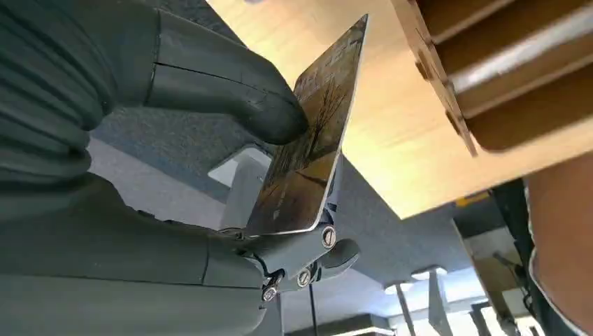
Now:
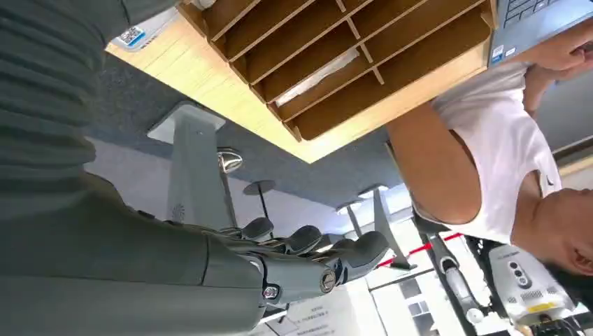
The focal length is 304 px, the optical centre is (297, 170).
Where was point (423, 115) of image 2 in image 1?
[570, 173]
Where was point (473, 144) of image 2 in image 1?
out of view
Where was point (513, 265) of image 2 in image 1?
out of view
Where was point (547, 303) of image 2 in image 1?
out of view
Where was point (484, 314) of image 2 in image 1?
out of view
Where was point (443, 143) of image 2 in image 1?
out of view
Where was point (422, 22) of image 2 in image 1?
out of view
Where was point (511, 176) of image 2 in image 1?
out of view
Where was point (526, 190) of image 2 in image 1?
out of view
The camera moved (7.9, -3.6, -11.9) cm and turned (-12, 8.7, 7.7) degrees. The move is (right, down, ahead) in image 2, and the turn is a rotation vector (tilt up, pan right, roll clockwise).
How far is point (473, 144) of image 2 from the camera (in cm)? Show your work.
In image 1: out of view, so can't triangulate
Depth by eye ≈ 62.3 cm
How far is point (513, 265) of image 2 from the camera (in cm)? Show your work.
In image 1: out of view, so can't triangulate
Depth by eye ≈ 152.5 cm
